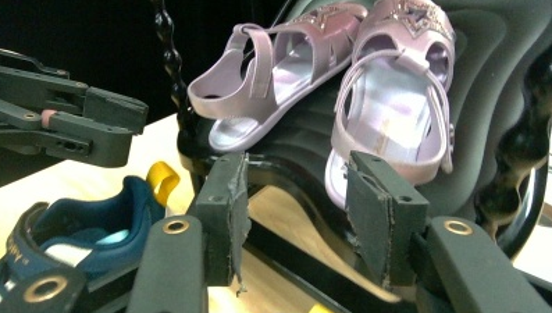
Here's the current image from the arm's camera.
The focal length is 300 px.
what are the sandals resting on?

they're resting on a dark, ridged rack or stand.

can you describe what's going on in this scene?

a robot gripper with worn dark jaws is reaching toward some kids' footwear on a dark rack. another gripper arm is at the left, and there's a shoe down on the pale surface below it.

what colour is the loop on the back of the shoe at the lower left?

yellow

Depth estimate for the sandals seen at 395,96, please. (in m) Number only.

0.211

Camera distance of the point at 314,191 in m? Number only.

0.201

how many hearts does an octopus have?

an octopus has three hearts.

